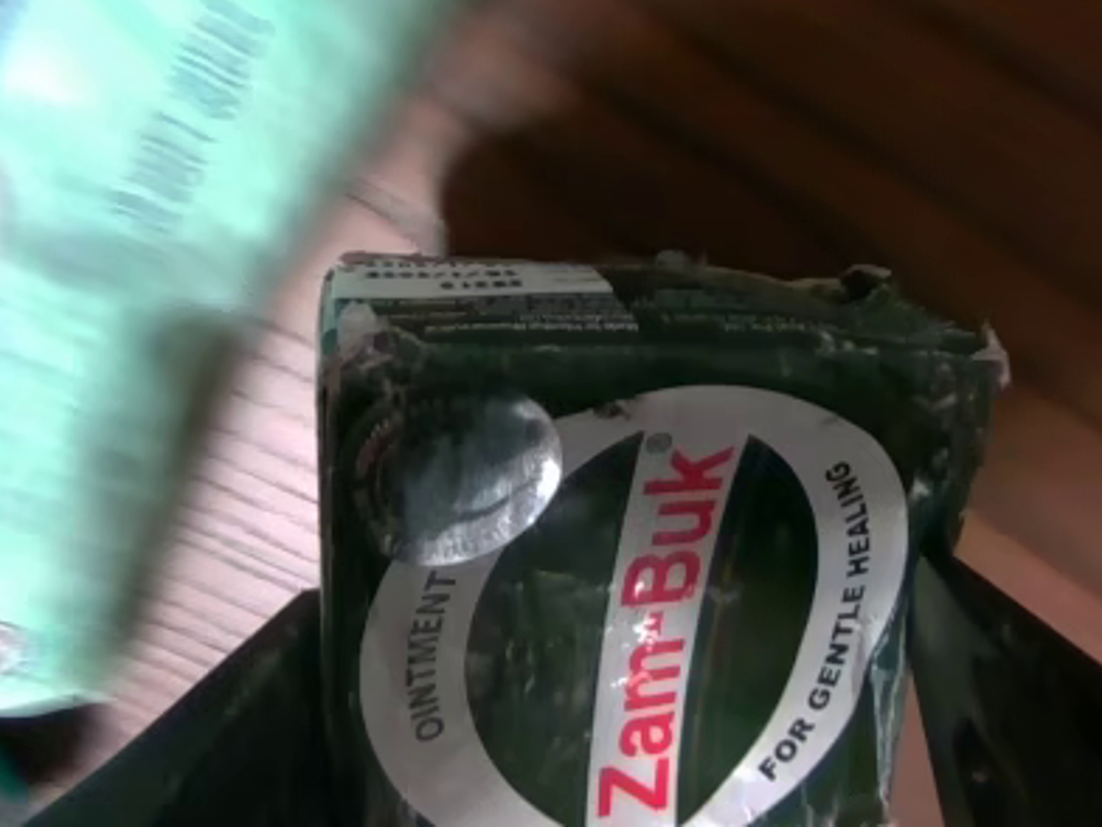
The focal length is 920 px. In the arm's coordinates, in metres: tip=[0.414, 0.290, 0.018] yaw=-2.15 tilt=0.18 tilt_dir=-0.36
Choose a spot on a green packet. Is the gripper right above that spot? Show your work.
Green packet: at (653, 457)
Going straight down, the gripper lands at: (602, 651)
Gap right in the picture ≈ 0.004 m
Gap up in the picture ≈ 0.027 m
Picture right, in the arm's axes = (cos(yaw), sin(yaw)) = (cos(-2.15), sin(-2.15)) = (-0.547, -0.837)
Picture up, in the arm's axes = (-sin(yaw), cos(yaw)) = (0.837, -0.547)
Move = gap right × picture right + gap up × picture up = 0.004 × (-0.547, -0.837) + 0.027 × (0.837, -0.547) = (0.020, -0.018) m
Goal = tip + move = (0.414, 0.290) + (0.020, -0.018) = (0.434, 0.272) m
Length of the move = √(0.020² + (-0.018)²) = 0.027 m
Lined up (within 0.02 m)? 0.027 ≥ 0.02, so no
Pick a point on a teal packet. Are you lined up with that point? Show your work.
Teal packet: at (80, 15)
Going straight down, the gripper lands at: (602, 651)
Gap right in the picture ≈ -0.041 m
Gap up in the picture ≈ 0.062 m
Picture right, in the arm's axes = (cos(yaw), sin(yaw)) = (cos(-2.15), sin(-2.15)) = (-0.547, -0.837)
Picture up, in the arm's axes = (-sin(yaw), cos(yaw)) = (0.837, -0.547)
Move = gap right × picture right + gap up × picture up = -0.041 × (-0.547, -0.837) + 0.062 × (0.837, -0.547) = (0.074, 0.000) m
Goal = tip + move = (0.414, 0.290) + (0.074, 0.000) = (0.488, 0.290) m
Length of the move = √(0.074² + 0.000²) = 0.074 m
Lined up (within 0.02 m)? 0.074 ≥ 0.02, so no
